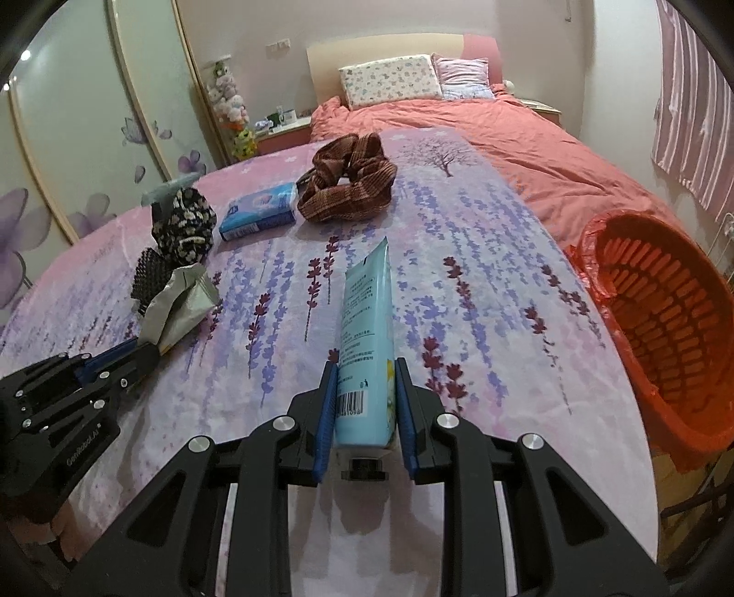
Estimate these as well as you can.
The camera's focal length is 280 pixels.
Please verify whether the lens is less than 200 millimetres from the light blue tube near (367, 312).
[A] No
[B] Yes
[B] Yes

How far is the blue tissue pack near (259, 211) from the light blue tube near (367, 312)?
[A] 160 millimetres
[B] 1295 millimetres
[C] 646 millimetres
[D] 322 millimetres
[A] 160 millimetres

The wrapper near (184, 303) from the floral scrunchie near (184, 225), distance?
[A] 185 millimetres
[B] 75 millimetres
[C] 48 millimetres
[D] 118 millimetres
[B] 75 millimetres

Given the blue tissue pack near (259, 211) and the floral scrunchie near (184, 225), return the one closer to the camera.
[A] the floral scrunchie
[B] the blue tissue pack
[A] the floral scrunchie

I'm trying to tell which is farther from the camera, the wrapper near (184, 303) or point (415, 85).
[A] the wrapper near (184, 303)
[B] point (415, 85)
[B] point (415, 85)

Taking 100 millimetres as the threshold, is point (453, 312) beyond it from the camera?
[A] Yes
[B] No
[A] Yes

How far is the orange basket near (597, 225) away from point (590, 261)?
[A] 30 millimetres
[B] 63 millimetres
[B] 63 millimetres

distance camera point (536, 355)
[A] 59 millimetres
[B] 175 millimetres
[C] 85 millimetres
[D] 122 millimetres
[D] 122 millimetres

